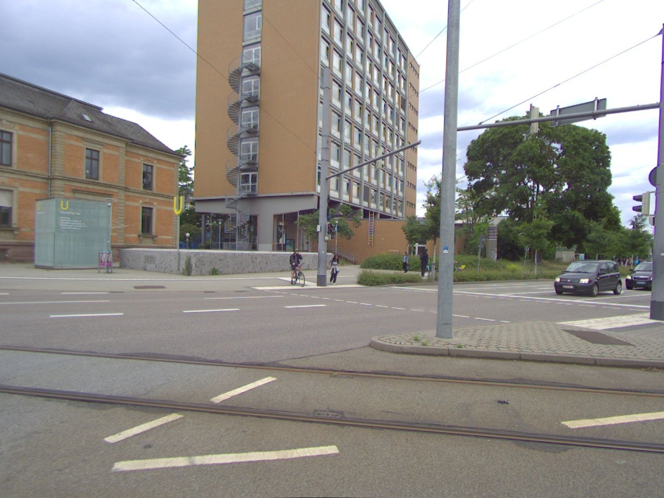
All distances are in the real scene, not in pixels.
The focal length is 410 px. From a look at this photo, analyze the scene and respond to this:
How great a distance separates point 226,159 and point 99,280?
35274mm

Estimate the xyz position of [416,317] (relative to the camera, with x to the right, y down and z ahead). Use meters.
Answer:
(1.99, 1.57, 9.74)

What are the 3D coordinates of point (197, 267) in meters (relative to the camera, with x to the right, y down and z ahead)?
(-7.83, 1.03, 23.53)

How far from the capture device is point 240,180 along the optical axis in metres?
49.7

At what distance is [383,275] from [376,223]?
23.8m

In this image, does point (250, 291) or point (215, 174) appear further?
point (215, 174)

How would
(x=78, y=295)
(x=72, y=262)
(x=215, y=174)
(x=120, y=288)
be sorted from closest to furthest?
(x=78, y=295) < (x=120, y=288) < (x=72, y=262) < (x=215, y=174)

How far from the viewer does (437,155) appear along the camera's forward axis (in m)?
6.74

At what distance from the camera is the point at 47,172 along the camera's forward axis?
31.5 m

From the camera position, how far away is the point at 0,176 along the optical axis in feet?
94.7

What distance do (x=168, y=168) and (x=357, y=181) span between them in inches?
1021

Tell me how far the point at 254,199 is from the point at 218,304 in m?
38.7

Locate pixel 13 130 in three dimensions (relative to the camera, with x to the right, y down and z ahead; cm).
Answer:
(-2345, -839, 2959)

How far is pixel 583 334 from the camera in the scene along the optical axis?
7.46 metres

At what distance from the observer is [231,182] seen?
50.0 metres

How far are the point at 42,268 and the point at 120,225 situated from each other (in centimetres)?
1632

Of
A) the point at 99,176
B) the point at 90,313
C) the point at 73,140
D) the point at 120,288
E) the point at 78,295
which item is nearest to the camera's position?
the point at 90,313

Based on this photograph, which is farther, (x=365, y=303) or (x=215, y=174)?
(x=215, y=174)

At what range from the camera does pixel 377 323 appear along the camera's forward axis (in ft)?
28.9

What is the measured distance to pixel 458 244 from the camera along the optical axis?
57.4 meters

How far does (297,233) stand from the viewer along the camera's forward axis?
50762 millimetres

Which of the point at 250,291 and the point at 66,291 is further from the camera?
the point at 250,291

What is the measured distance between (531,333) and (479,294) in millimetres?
9269
